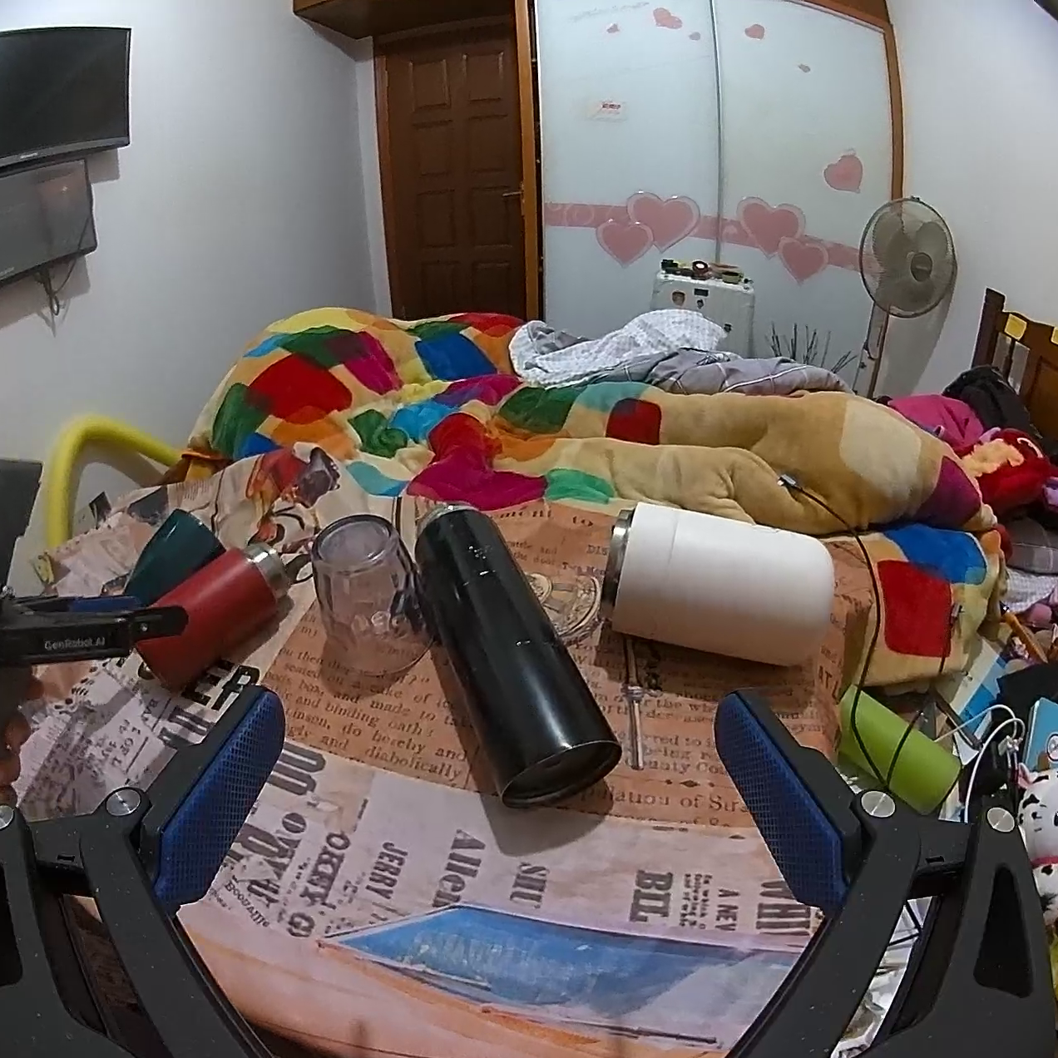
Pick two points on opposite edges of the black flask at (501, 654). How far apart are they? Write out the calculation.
Actual size ≈ 5.7 cm
Edges: (458, 677), (555, 628)
Size in the image = √((555 - 458)² + (677 - 628)²) = 109 px
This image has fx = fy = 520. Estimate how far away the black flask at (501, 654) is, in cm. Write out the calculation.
Distance from the camera = focal length × actual size / size in the image = 520 × 5.7 / 109 = 27.2 cm
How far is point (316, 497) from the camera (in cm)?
57.1
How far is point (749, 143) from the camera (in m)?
1.32
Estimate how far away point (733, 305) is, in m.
1.48
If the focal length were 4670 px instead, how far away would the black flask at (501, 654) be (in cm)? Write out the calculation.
Distance from the camera = focal length × actual size / size in the image = 4670 × 5.7 / 109 = 244.2 cm
